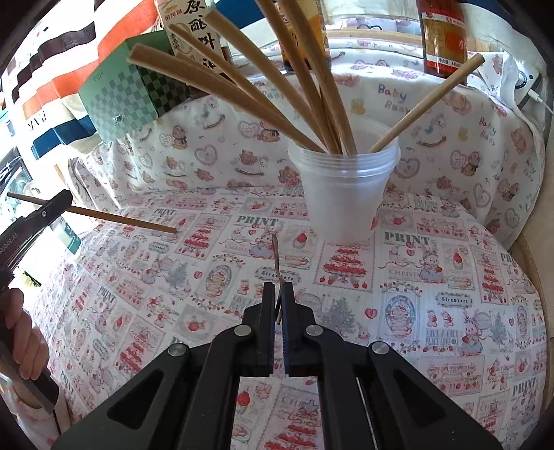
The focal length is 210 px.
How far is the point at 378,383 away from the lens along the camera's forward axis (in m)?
0.05

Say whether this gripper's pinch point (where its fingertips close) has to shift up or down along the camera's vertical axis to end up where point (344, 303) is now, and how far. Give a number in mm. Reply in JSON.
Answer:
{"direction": "down", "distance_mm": 23}

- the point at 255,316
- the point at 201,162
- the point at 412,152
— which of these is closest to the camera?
the point at 255,316

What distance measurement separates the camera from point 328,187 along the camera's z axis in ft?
0.52

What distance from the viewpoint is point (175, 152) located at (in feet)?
0.92

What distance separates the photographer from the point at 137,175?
0.34 m

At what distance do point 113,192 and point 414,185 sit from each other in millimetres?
589

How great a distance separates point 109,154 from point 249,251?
370mm

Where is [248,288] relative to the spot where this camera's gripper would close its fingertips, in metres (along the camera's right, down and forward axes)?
(-0.029, 0.016, 0.066)

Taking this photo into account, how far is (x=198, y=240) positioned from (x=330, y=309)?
0.18 meters

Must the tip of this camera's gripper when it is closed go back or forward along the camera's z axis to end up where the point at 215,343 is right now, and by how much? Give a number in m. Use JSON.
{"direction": "back", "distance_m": 0.062}

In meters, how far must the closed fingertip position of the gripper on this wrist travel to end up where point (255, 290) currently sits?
0.07

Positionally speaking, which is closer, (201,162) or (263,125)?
(263,125)

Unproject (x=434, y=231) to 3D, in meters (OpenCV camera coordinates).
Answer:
(0.178, -0.003, 0.193)

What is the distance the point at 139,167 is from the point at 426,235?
46.0 centimetres

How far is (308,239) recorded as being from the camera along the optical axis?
222 mm

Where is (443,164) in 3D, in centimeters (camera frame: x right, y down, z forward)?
(20.2, -8.4, 19.0)

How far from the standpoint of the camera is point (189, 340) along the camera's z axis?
16.7cm

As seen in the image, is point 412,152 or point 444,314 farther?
point 412,152

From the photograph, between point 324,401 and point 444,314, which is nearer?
point 324,401

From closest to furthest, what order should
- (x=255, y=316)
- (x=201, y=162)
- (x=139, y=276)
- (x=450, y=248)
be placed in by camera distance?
(x=255, y=316)
(x=450, y=248)
(x=139, y=276)
(x=201, y=162)

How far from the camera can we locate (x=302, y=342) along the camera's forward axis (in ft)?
0.24

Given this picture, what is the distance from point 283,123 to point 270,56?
24.7cm

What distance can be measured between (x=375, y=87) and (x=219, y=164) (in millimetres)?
223

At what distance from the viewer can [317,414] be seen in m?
0.11

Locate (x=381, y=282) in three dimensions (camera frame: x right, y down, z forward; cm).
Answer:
(9.4, 4.4, 17.2)

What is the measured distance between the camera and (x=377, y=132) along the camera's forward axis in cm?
16.8
